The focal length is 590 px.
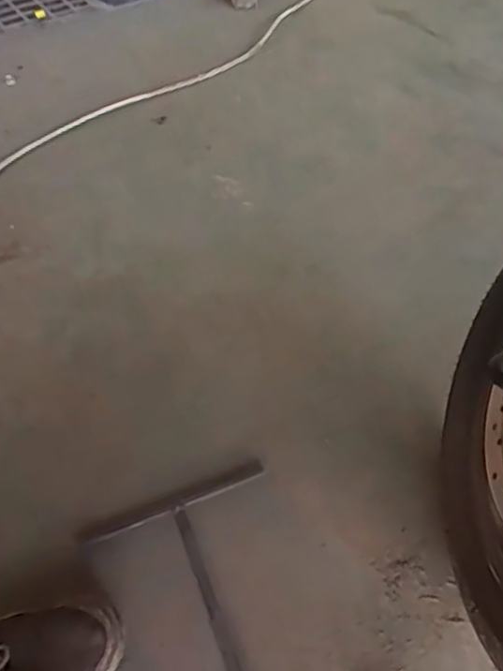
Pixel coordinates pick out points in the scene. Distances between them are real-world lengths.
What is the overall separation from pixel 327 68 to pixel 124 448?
0.95m

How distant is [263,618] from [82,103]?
3.514ft

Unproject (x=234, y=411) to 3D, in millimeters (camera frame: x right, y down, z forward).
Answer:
(-16, 87, 673)

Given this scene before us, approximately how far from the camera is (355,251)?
823 mm

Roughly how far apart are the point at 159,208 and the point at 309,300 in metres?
0.38

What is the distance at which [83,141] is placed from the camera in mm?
1057

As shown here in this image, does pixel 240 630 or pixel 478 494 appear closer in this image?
pixel 478 494

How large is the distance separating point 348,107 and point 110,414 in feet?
2.75

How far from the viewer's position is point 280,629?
56.2 centimetres

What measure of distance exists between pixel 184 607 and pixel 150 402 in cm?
23.8

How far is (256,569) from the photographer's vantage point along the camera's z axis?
1.942ft

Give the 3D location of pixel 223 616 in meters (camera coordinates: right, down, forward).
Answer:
(-0.024, 0.270, 0.573)

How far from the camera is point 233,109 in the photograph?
43.02 inches

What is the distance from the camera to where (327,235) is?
0.82m

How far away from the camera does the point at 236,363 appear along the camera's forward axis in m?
0.70

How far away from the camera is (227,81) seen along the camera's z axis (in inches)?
45.61

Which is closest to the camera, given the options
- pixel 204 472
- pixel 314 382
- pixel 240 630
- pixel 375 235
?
pixel 240 630

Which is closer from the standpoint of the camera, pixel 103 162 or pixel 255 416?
pixel 255 416

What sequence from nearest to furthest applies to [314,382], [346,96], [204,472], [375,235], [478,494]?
[478,494], [204,472], [314,382], [375,235], [346,96]

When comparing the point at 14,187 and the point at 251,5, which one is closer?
the point at 14,187

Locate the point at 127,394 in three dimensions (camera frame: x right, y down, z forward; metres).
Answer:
(-0.148, 0.073, 0.743)

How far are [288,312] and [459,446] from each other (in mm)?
291

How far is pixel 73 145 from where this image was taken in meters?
1.05
